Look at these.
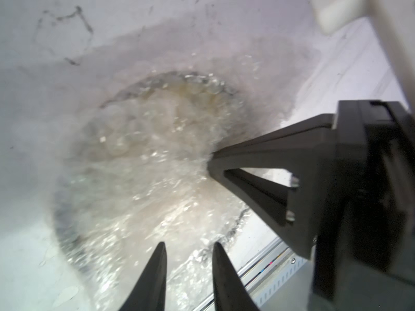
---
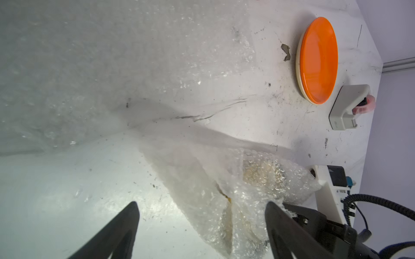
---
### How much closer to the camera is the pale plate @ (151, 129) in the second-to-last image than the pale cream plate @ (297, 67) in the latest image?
15.2 cm.

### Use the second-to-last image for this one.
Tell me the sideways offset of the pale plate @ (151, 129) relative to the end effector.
2.7 cm left.

